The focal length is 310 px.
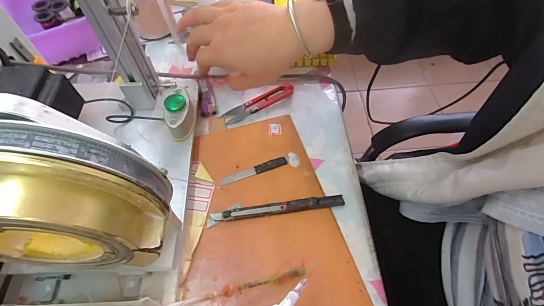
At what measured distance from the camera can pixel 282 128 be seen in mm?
387

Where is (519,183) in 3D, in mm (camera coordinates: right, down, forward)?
(172, 21, 217)

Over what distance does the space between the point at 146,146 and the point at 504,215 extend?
0.343 metres

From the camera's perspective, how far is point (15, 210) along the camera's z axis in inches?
5.20

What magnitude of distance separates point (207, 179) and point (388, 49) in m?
0.242

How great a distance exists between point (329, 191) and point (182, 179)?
6.24 inches

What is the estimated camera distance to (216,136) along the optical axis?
0.379 metres

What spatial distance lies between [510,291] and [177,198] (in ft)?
0.964

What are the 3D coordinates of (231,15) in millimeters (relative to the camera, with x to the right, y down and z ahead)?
(-44, -148, 336)

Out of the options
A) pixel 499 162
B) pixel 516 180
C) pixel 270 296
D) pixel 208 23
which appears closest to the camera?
pixel 516 180

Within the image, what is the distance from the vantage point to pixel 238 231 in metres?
0.319

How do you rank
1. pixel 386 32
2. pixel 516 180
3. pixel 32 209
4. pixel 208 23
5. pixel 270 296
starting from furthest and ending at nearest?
pixel 208 23 → pixel 386 32 → pixel 270 296 → pixel 516 180 → pixel 32 209

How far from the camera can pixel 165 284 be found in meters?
0.278

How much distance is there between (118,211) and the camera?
16.2cm

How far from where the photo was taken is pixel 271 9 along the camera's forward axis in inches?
12.74

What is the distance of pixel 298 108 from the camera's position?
1.331 feet

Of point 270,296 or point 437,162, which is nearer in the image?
point 270,296

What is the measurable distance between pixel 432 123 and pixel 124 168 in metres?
0.470

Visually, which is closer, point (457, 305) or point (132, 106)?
point (457, 305)

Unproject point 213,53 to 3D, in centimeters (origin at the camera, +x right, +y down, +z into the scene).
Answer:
(-6.5, -10.9, 34.2)

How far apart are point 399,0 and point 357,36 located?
48 mm

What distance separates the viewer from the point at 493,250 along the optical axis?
25.5cm

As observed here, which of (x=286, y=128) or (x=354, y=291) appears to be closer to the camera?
(x=354, y=291)
